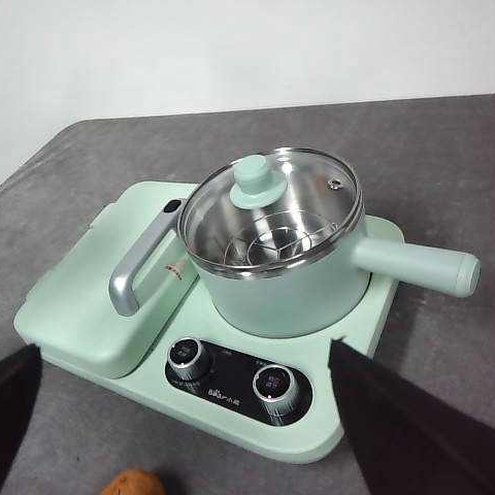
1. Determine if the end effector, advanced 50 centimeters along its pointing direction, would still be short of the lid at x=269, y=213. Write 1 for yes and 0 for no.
0
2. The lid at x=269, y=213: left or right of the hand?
To line up with the lid at x=269, y=213, the gripper must shift right.
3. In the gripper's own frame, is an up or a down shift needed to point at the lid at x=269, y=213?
To aim directly at the lid at x=269, y=213, the end effector must shift, in its own frame, down.
